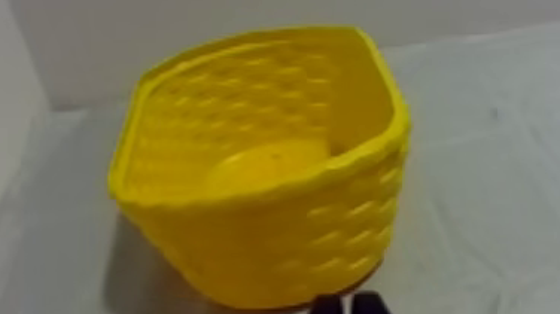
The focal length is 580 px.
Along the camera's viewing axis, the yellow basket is 12.3 in out.
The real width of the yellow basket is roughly 7.2 in.
